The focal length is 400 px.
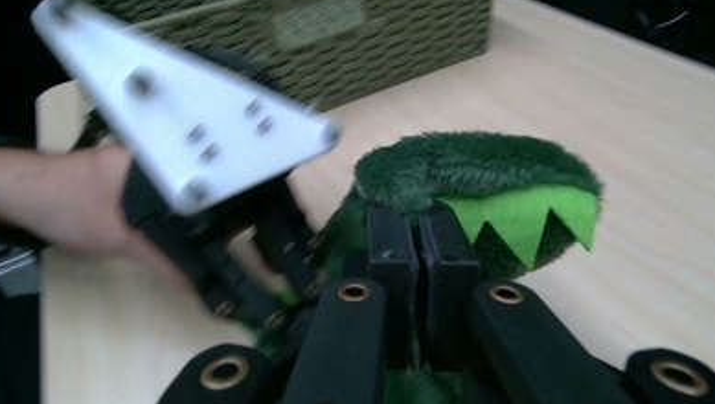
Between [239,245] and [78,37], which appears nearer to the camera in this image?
[78,37]

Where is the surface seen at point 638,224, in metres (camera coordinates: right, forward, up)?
(0.194, 0.269, -0.016)

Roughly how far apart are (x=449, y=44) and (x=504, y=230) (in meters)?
0.36

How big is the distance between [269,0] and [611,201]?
0.976 ft

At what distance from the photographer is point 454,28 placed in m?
0.40

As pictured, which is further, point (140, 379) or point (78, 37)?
point (140, 379)

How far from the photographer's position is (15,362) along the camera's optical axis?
0.33 metres

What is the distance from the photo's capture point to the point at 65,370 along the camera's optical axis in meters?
0.24

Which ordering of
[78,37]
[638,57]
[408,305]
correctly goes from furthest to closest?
1. [638,57]
2. [78,37]
3. [408,305]

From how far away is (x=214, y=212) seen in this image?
0.18m

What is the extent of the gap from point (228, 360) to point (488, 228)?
73mm

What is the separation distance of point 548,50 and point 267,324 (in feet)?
1.38

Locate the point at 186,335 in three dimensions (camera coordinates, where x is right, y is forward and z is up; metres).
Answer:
(-0.106, 0.250, -0.083)

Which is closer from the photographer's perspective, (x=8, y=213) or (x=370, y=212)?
(x=370, y=212)

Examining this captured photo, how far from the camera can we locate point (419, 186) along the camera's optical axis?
0.10 metres

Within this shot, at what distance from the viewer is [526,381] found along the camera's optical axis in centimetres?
5.1

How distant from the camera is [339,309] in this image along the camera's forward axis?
66 mm

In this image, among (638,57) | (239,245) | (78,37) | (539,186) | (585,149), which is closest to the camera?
(539,186)

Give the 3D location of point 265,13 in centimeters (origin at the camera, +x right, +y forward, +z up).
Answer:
(-7.2, 31.2, 14.8)

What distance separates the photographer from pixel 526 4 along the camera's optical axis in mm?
516

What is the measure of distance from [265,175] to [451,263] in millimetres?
87

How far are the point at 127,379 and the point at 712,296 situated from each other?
13.68 inches

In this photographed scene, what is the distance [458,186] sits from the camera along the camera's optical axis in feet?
0.34
